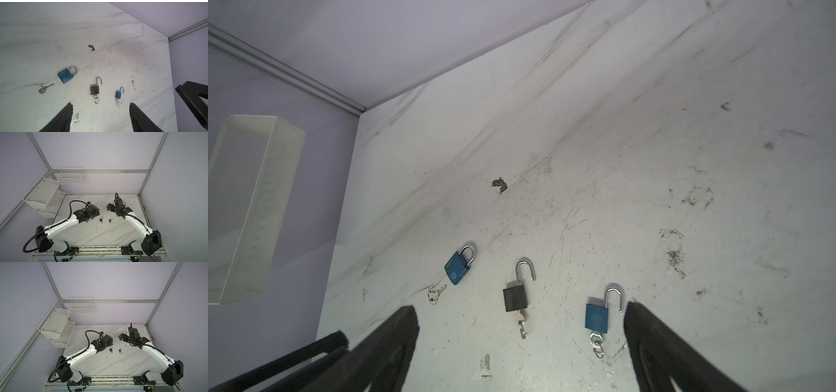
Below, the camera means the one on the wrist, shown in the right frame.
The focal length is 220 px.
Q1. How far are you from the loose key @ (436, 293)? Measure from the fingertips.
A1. 13.7 in.

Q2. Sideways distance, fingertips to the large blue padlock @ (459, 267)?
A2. Left 3.7 in.

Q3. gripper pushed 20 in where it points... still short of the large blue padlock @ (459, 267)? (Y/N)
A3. N.

